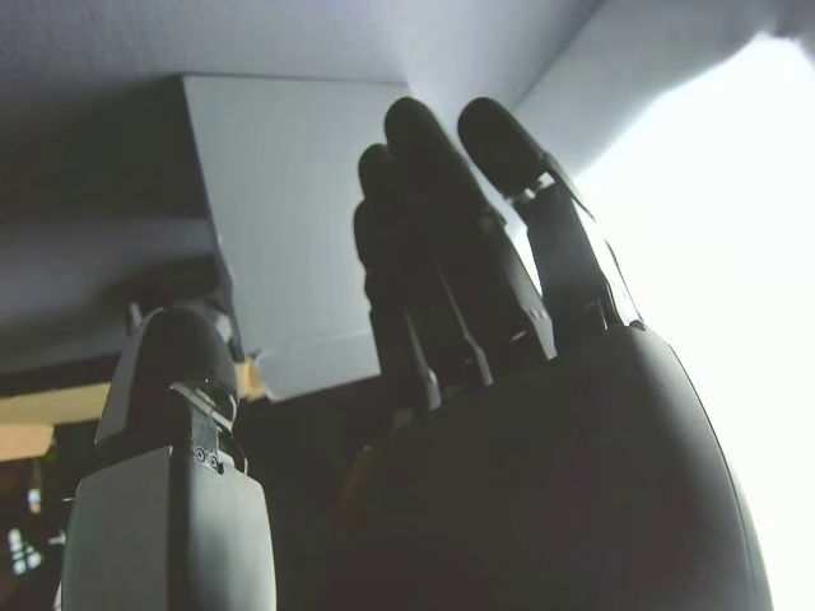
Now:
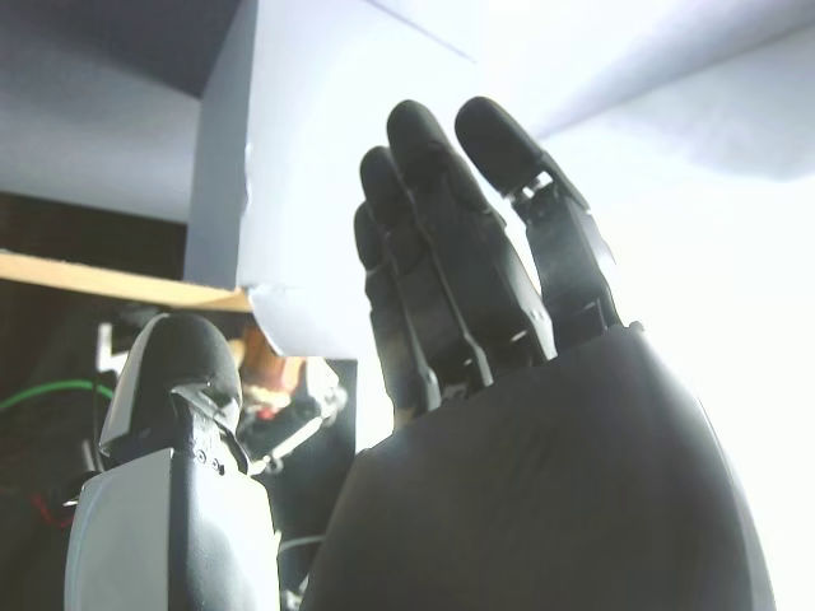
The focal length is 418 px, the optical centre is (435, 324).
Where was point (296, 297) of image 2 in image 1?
[300, 348]
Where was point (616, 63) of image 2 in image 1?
[529, 20]
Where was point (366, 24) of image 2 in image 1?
[289, 98]
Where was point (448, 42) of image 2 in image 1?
[369, 78]
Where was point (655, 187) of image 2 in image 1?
[618, 114]
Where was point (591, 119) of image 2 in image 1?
[538, 81]
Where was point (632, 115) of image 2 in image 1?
[571, 59]
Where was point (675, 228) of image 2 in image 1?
[654, 143]
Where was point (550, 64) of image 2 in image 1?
[469, 52]
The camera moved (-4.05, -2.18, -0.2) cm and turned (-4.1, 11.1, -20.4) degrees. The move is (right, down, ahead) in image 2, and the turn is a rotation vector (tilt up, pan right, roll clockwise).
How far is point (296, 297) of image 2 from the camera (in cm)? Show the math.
Same point in image 1: (300, 348)
Lens distortion: small
With the camera's turn undone = (300, 348) rotated by (4.1, -11.1, 20.4) degrees = (210, 251)
Shift in x = 210 - 296 = -86 px
Pixels from centre = 210 - 435 = -225 px
Depth = (focal length * move right - pixels from centre * move ahead) / shift = (418 * (-4.05) - (-225) * (-0.2)) / (-86) = (-1692.9 - 45) / (-86) = -1737.9 / (-86) = 20.2 cm
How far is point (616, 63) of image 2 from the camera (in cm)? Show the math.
Same point in image 1: (529, 20)
Lens distortion: small
With the camera's turn undone = (529, 20) rotated by (4.1, -11.1, 20.4) degrees = (555, 28)
Shift in x = 555 - 616 = -61 px
Pixels from centre = 555 - 435 = 120 px
Depth = (focal length * move right - pixels from centre * move ahead) / shift = (418 * (-4.05) - 120 * (-0.2)) / (-61) = (-1692.9 - (-24)) / (-61) = -1668.9 / (-61) = 27.4 cm
